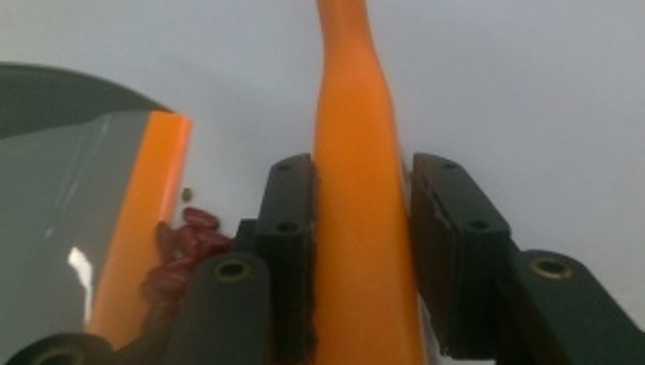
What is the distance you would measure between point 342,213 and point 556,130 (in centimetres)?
16.2

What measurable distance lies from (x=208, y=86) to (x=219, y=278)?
16.6cm

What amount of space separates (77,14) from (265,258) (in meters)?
0.23

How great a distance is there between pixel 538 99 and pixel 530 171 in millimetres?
48

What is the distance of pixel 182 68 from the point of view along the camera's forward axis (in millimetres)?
226

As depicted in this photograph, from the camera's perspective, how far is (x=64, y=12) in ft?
0.82

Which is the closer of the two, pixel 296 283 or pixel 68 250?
pixel 296 283

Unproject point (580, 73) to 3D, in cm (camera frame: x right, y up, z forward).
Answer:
(13.1, 5.6, 23.9)

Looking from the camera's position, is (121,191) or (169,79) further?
(169,79)

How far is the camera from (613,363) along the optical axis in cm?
5.1

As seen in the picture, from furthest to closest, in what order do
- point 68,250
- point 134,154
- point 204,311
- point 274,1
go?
point 274,1 > point 134,154 > point 68,250 > point 204,311

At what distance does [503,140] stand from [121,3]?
0.694ft

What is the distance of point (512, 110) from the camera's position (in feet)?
0.72

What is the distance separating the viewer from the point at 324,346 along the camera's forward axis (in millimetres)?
81

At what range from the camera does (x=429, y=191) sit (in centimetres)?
9.0

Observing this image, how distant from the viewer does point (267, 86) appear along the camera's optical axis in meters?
0.22

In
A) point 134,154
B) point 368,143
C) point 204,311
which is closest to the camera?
point 204,311

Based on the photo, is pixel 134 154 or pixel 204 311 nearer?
pixel 204 311

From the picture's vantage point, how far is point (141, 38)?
239 millimetres

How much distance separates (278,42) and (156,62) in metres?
0.06

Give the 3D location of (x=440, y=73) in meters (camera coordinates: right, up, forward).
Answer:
(0.058, 0.054, 0.234)

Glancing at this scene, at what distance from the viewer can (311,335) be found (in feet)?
0.27

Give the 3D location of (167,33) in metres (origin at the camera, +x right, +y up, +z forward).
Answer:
(-0.080, 0.077, 0.242)
